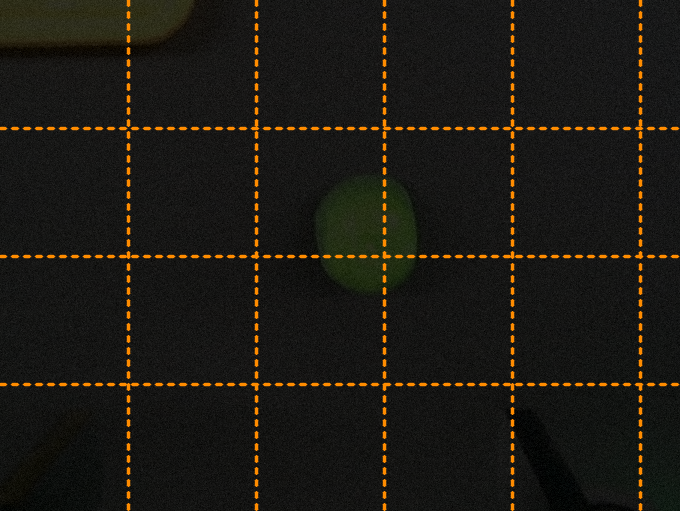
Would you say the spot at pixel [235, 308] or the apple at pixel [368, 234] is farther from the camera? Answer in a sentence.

Between the spot at pixel [235, 308] and the apple at pixel [368, 234], the one lying at greater depth is the spot at pixel [235, 308].

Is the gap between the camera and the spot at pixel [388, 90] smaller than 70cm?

yes

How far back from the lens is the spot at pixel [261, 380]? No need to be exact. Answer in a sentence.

The camera is separated from the spot at pixel [261, 380] by 51cm.

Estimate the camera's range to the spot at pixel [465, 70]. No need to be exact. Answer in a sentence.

Relative to the camera, the spot at pixel [465, 70] sits at a depth of 46cm.

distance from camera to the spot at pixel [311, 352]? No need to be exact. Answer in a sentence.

From the lens, the spot at pixel [311, 352] is about 51cm away.

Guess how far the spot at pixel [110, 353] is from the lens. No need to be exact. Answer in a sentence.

Relative to the camera, the spot at pixel [110, 353] sits at a depth of 50cm.

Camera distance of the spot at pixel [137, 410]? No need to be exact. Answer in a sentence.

The spot at pixel [137, 410] has a depth from the camera of 52cm.

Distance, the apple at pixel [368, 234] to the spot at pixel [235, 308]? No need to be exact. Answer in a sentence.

The spot at pixel [235, 308] lies at a distance from the apple at pixel [368, 234] of about 13cm.

